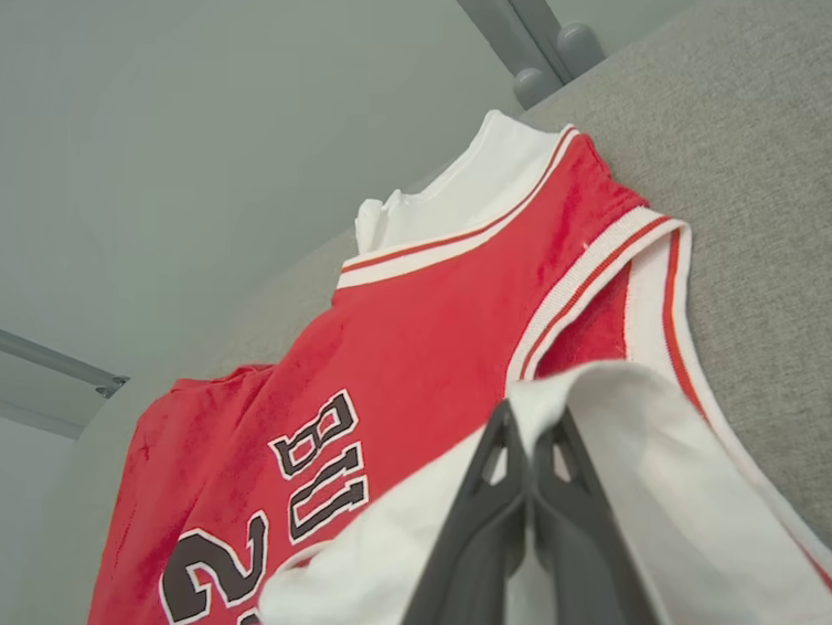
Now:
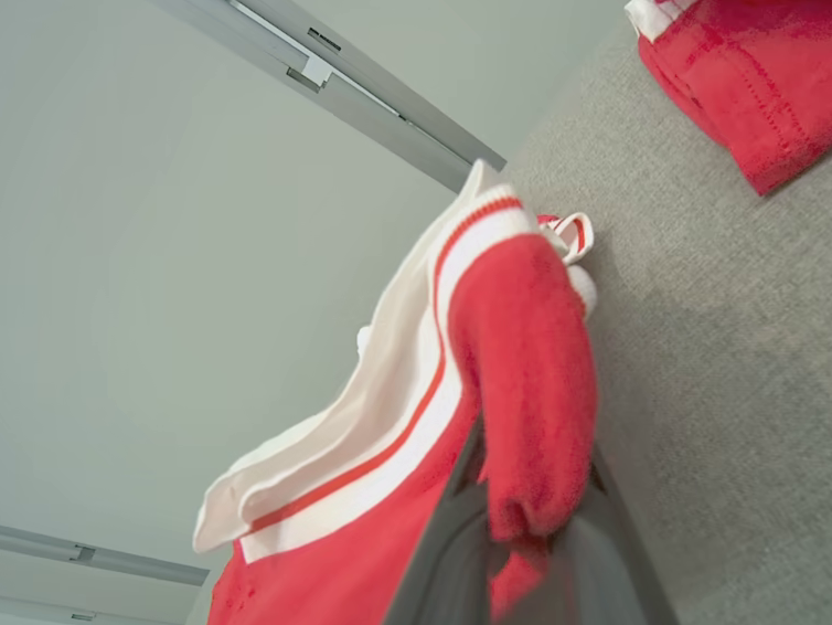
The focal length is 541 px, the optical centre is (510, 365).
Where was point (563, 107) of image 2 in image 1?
[711, 45]
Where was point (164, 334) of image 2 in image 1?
[88, 103]
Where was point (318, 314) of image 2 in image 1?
[285, 135]
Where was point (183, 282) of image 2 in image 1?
[123, 46]
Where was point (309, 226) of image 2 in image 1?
[299, 26]
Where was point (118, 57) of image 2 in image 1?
out of view
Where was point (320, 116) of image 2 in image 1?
out of view
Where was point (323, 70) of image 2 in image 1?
out of view
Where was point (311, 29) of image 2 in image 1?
out of view
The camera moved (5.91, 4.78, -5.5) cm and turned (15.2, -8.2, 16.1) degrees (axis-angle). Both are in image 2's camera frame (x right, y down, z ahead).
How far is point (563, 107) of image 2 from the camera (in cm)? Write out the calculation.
Match in image 1: (711, 45)
Lens distortion: small
With the camera's turn undone = (711, 45) rotated by (-15.2, 8.2, -16.1) degrees = (699, 156)
Parallax in x = 699 - 563 = 136 px
Pixels from centre = 699 - 510 = 189 px
Depth = (focal length * move right - pixels from centre * move ahead) / parallax = (541 * 5.91 - 189 * (-5.5)) / 136 = (3197.31 - (-1039.5)) / 136 = 4236.81 / 136 = 31.2 cm
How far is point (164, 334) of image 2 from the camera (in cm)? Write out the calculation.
Match in image 1: (88, 103)
Lens distortion: too large to triangulate
Estimated depth ≈ 72.3 cm
